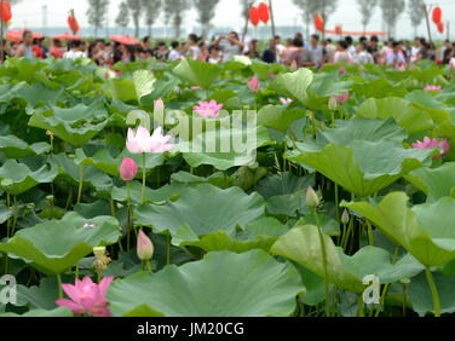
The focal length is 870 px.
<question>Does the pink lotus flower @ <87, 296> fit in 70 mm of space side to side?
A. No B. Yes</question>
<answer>A. No</answer>
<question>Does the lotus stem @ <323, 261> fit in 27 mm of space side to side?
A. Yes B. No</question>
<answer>A. Yes</answer>
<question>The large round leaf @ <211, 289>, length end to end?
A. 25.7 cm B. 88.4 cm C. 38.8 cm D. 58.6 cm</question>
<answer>D. 58.6 cm</answer>
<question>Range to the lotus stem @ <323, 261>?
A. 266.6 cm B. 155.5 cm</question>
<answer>A. 266.6 cm</answer>
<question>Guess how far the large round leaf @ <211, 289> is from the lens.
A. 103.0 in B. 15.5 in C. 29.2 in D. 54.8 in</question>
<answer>A. 103.0 in</answer>
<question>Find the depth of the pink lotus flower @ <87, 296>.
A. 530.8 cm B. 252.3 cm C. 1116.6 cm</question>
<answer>B. 252.3 cm</answer>
